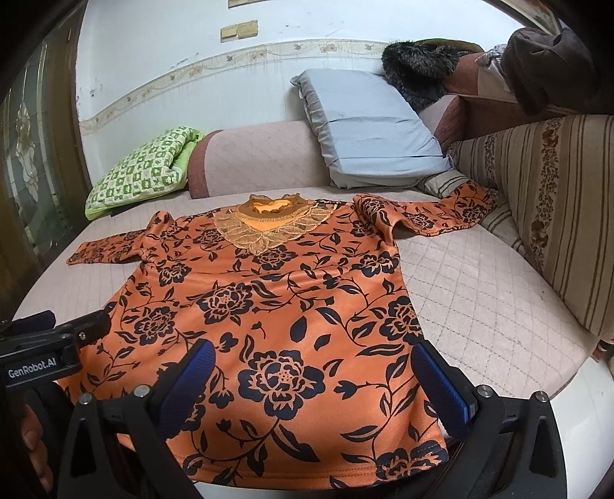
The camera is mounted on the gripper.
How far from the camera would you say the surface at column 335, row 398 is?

18.6cm, roughly.

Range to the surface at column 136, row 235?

The surface at column 136, row 235 sits about 52.1cm away.

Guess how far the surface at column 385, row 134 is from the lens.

About 59.6cm.

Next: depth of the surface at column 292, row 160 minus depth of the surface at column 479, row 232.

Around 29.2cm deeper.

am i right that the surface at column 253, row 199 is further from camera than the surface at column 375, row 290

yep

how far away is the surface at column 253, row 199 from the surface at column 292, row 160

roughly 25.0cm

